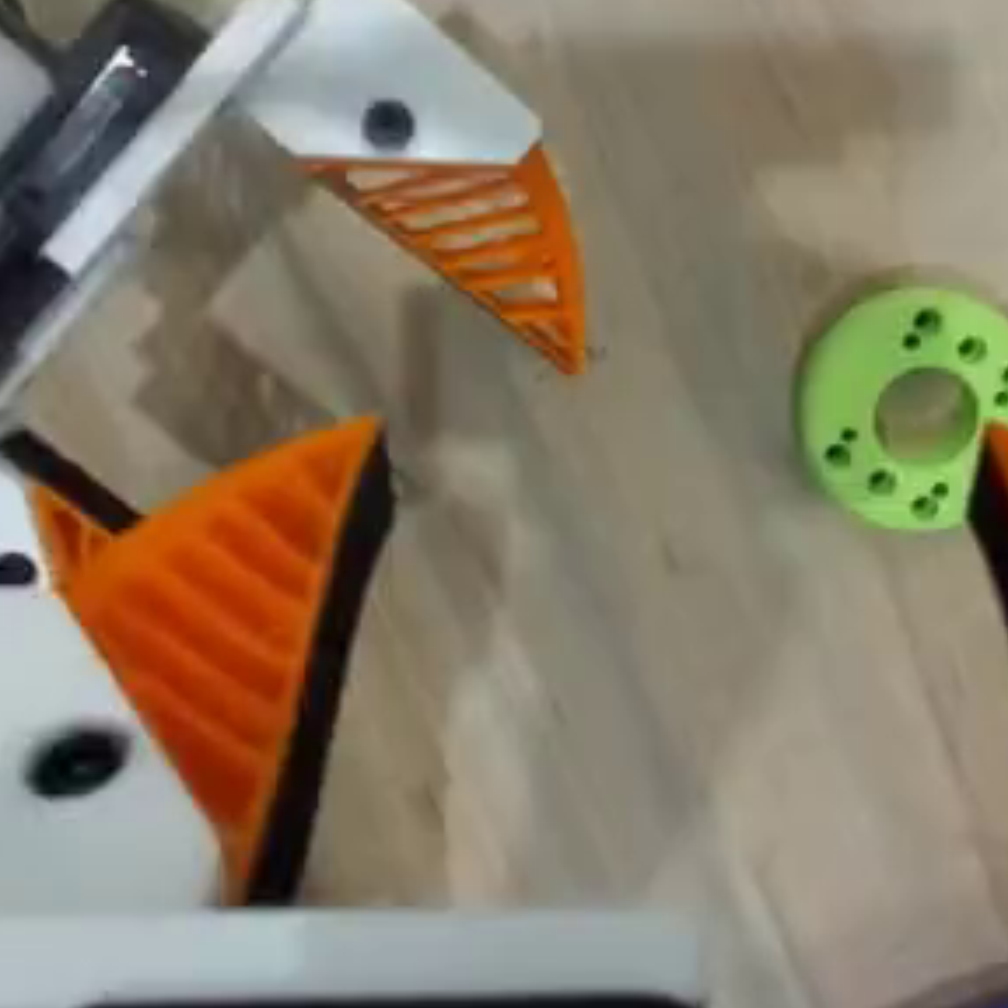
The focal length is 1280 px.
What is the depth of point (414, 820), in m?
0.51
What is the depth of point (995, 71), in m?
0.45
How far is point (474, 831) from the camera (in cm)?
51.4
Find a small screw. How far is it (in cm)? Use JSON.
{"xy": [386, 124], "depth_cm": 27.5}
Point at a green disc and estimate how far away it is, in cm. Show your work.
Position in the image: (925, 372)
Edge pixels: (838, 497), (989, 305)
Size in pixels = sqrt((989 - 838)**2 + (497 - 305)**2) = 244 px
Real size ~ 8.7 cm
Distance = focal length * real size / size in pixels = 1280 * 8.7 / 244 = 45.6 cm
